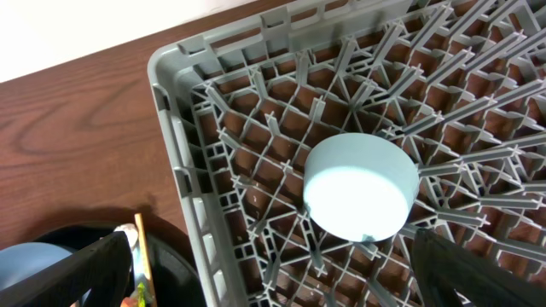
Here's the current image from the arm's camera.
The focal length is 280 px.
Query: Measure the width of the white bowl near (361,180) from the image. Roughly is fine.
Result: 10 centimetres.
